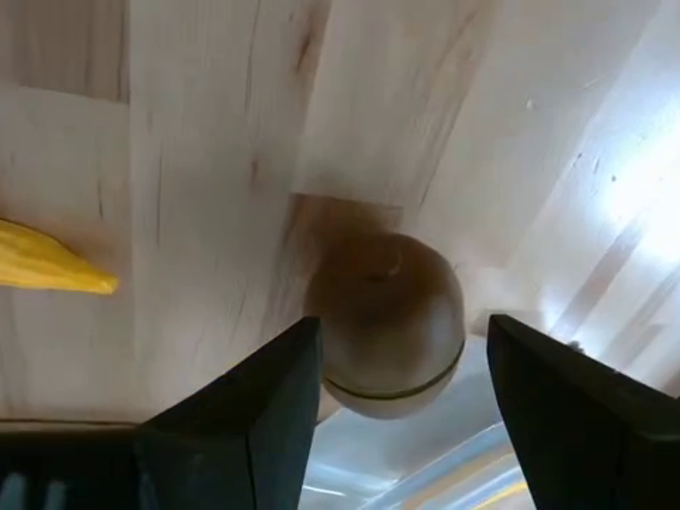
Measured from the camera, the brown kiwi-like ball at pixel (384, 343) is 12.3 cm away.
In the depth comparison of the spot at (361, 84) and the spot at (155, 315), the closer one is the spot at (361, 84).
The distance from the camera to the spot at (407, 333) comes out to 12.3 cm.
Relative to the camera, the spot at (459, 140) sits at a depth of 14.2 cm.
The extra depth of the spot at (295, 250) over the spot at (438, 48) is 3.6 cm.
By my estimate, the spot at (614, 77) is 13.6 cm from the camera.
